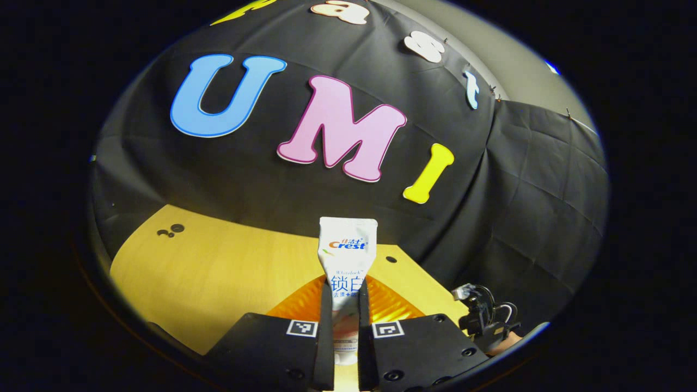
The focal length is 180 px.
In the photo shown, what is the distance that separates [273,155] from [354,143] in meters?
0.247

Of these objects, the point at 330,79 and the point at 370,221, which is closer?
the point at 370,221

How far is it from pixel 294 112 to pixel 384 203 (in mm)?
492

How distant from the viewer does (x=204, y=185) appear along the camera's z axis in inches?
16.22

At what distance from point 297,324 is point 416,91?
28.50 inches

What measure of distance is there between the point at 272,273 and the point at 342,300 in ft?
1.268

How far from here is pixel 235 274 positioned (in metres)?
0.338

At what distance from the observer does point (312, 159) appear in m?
0.489

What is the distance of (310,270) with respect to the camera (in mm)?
481

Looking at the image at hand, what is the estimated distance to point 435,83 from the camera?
469 millimetres

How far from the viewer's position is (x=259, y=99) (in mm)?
342

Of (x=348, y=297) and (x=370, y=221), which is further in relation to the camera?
(x=370, y=221)

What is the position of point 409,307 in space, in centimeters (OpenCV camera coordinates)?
(3.7, 7.3, 8.2)

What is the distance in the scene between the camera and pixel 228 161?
404 millimetres

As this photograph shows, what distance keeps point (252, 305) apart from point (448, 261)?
0.978 meters

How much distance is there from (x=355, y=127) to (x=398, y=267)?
622 mm

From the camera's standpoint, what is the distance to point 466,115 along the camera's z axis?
586mm

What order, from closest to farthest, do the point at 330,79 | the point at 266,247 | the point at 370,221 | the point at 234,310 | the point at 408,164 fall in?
the point at 370,221 → the point at 234,310 → the point at 330,79 → the point at 266,247 → the point at 408,164

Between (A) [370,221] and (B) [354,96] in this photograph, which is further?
(B) [354,96]

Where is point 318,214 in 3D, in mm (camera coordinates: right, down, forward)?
(-102, 52, 610)

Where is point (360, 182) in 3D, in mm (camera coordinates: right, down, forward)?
(45, -74, 593)

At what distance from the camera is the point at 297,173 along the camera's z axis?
1.646 feet

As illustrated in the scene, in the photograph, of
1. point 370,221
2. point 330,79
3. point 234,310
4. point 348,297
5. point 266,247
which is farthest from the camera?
point 266,247
